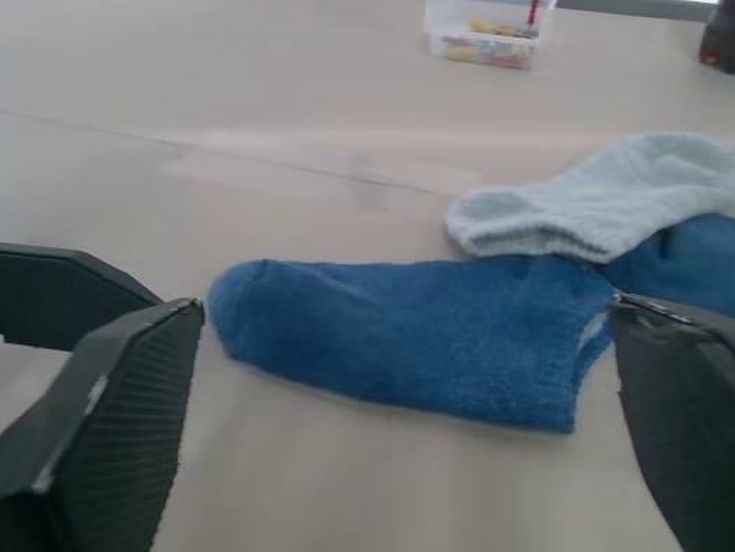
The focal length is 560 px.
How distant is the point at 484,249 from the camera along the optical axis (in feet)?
0.841

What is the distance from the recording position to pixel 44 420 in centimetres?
6.1

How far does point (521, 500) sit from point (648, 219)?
14.2 cm

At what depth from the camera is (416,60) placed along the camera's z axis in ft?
1.516

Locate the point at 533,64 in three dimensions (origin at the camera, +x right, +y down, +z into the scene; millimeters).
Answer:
(138, -175, 458)

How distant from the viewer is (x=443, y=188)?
316mm

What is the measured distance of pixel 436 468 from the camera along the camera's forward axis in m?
0.189

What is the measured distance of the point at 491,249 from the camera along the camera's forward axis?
0.256 metres

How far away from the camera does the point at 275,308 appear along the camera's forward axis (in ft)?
0.703

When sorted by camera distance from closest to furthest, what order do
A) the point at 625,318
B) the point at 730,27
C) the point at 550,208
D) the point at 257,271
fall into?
the point at 625,318 → the point at 257,271 → the point at 550,208 → the point at 730,27

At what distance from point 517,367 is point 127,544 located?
0.163 meters

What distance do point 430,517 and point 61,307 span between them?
5.00 inches

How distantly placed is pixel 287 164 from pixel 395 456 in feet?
0.658

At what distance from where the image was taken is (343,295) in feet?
0.734

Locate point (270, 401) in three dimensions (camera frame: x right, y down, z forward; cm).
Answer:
(-3.6, 4.7, 20.7)

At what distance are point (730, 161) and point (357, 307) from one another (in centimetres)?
23.3

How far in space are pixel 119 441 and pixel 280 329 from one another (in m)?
0.146

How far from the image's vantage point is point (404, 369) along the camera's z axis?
0.208 meters

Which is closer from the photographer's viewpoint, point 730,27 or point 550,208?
point 550,208

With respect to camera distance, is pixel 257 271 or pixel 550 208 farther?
pixel 550 208

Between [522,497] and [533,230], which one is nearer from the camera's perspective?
[522,497]

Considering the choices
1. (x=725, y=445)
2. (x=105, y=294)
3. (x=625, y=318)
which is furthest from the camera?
(x=105, y=294)

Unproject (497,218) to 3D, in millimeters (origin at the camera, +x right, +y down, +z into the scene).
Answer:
(62, -28, 270)
